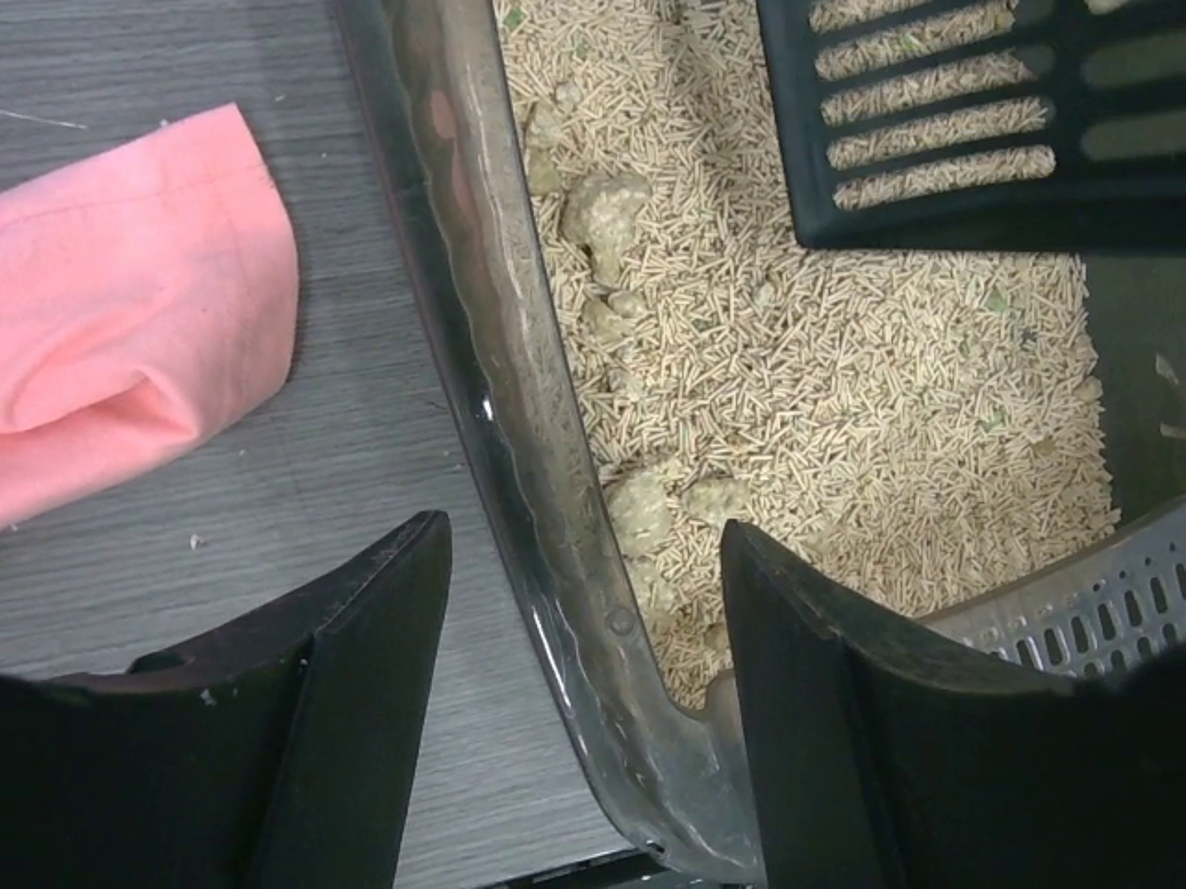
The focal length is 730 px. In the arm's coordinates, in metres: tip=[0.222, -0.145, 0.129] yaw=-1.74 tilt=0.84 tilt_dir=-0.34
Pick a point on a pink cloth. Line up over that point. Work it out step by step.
Pink cloth: at (151, 254)
Going straight down, the gripper lands at: (561, 510)
Gap right in the picture ≈ -0.118 m
Gap up in the picture ≈ 0.070 m
Picture right, in the arm's axes = (cos(yaw), sin(yaw)) = (cos(-1.74), sin(-1.74)) = (-0.168, -0.986)
Picture up, in the arm's axes = (-sin(yaw), cos(yaw)) = (0.986, -0.168)
Move = gap right × picture right + gap up × picture up = -0.118 × (-0.168, -0.986) + 0.070 × (0.986, -0.168) = (0.089, 0.105) m
New position = tip + move = (0.222, -0.145) + (0.089, 0.105) = (0.311, -0.040) m
Length of the move = √(0.089² + 0.105²) = 0.138 m
Lined up to begin with (within 0.02 m)? 0.138 ≥ 0.02, so no
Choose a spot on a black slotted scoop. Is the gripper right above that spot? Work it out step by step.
Black slotted scoop: at (1105, 73)
Going straight down, the gripper lands at: (561, 510)
Gap right in the picture ≈ 0.106 m
Gap up in the picture ≈ 0.094 m
Picture right, in the arm's axes = (cos(yaw), sin(yaw)) = (cos(-1.74), sin(-1.74)) = (-0.168, -0.986)
Picture up, in the arm's axes = (-sin(yaw), cos(yaw)) = (0.986, -0.168)
Move = gap right × picture right + gap up × picture up = 0.106 × (-0.168, -0.986) + 0.094 × (0.986, -0.168) = (0.075, -0.120) m
New position = tip + move = (0.222, -0.145) + (0.075, -0.120) = (0.297, -0.265) m
Length of the move = √(0.075² + (-0.120)²) = 0.142 m
Lined up (within 0.02 m)? 0.142 ≥ 0.02, so no
